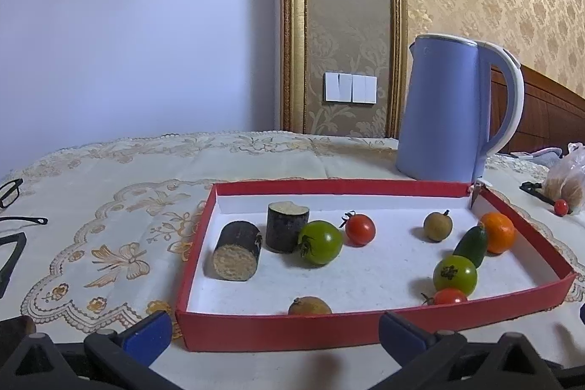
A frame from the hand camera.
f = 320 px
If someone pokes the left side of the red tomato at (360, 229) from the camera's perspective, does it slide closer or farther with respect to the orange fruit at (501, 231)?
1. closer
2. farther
1

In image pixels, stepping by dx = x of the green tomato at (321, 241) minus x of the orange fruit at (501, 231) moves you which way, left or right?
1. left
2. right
1

